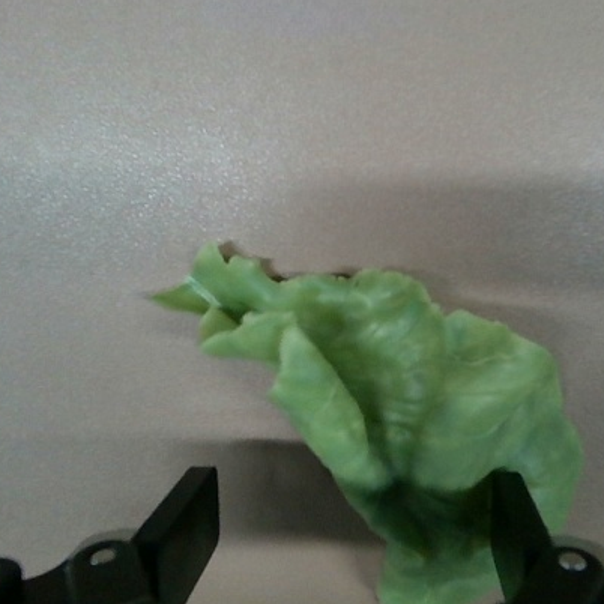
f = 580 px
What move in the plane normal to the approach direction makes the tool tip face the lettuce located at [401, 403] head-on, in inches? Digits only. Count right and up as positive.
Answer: 0.5, 1.6
